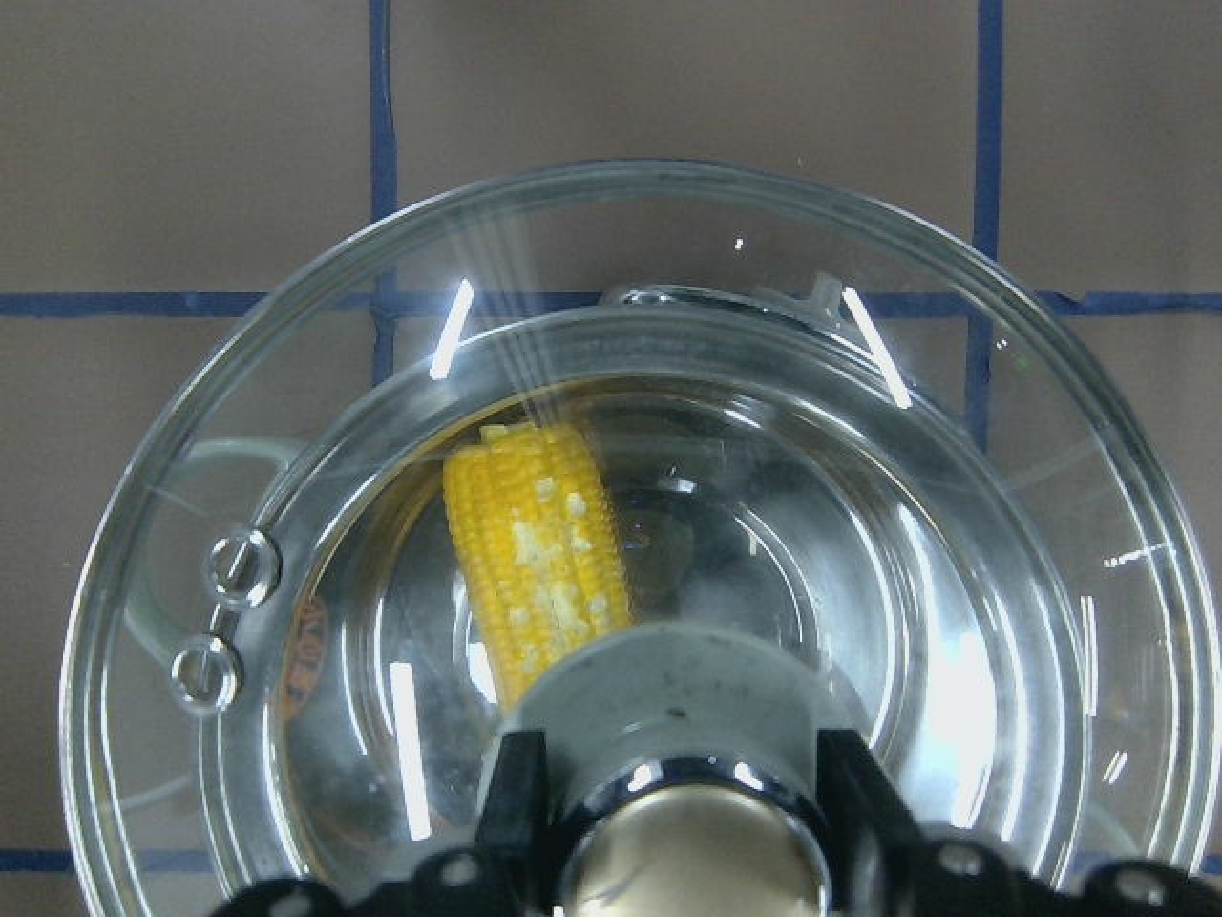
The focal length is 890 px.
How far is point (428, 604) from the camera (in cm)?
26.7
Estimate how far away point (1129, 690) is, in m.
0.206
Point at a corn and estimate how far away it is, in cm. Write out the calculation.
Position in the image: (527, 511)
Opposite edges: (465, 576), (613, 533)
Apparent span = sqrt((613 - 465)^2 + (576 - 533)^2) = 154 px
True span ≈ 4.8 cm
Depth = focal length * true span / apparent span = 890 * 4.8 / 154 = 27.7 cm
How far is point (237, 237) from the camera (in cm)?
35.2
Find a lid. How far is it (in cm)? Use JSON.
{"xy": [860, 457], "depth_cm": 24.0}
